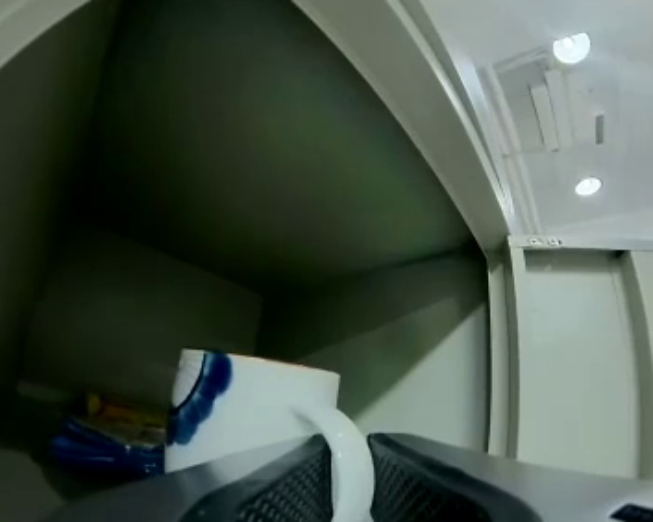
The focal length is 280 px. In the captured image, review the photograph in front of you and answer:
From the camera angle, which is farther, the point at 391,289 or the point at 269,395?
the point at 391,289

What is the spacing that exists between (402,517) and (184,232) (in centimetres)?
31.8

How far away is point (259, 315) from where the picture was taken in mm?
459

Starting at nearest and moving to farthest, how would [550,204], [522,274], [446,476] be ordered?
[446,476] → [522,274] → [550,204]

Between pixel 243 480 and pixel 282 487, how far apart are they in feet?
0.037

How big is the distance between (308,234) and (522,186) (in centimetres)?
580.6

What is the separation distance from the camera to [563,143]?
3.686 metres

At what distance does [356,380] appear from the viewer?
289mm

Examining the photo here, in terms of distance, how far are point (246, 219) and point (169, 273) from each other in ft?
0.622

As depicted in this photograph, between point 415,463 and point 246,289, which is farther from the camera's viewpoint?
point 246,289

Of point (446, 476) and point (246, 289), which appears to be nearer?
point (446, 476)

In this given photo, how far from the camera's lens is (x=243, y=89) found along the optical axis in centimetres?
13.2

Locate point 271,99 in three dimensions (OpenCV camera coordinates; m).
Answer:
(-0.029, -0.084, 0.136)

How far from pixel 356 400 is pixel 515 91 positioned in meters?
4.980

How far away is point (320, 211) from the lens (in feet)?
0.751

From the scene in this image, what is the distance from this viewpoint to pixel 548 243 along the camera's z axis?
17.8 centimetres

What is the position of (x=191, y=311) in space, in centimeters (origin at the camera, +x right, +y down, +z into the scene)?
(-19.6, 7.0, 37.9)

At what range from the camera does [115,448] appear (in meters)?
0.124

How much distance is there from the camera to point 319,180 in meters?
0.193

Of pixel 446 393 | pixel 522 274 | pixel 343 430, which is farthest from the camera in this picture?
pixel 446 393

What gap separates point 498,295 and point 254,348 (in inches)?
14.67

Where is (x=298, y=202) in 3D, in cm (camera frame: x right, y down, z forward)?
(-2.2, -4.6, 22.1)

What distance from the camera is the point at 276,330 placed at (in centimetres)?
41.6
